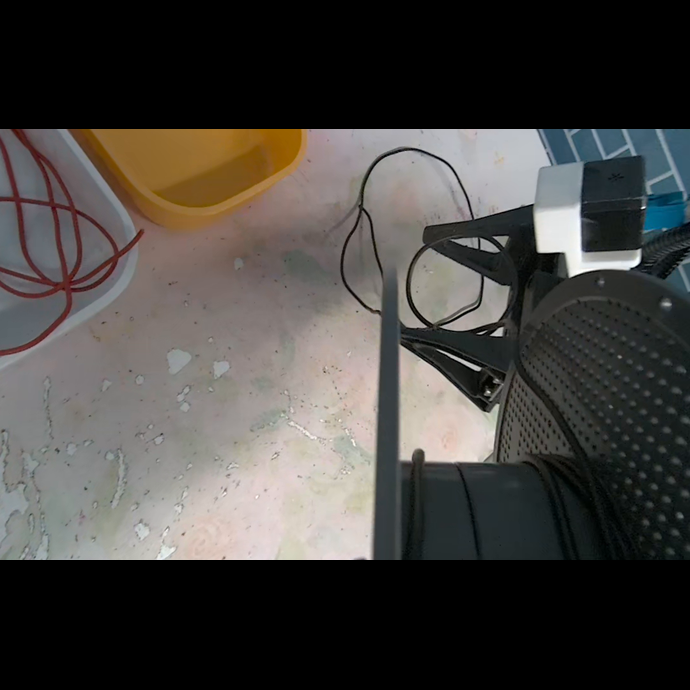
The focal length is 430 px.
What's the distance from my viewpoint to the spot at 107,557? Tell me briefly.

Roughly 13.5 in.

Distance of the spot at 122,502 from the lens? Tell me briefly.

Approximately 13.8 in.

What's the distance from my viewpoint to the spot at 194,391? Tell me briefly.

Looks like 15.1 in.

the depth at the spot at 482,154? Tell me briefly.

About 23.3 in.

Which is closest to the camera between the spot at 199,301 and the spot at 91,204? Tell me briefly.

The spot at 91,204 is closer to the camera.

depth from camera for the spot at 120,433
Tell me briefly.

Somewhere near 14.0 in.

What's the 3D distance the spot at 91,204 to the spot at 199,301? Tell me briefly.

Estimated: 4.2 in.

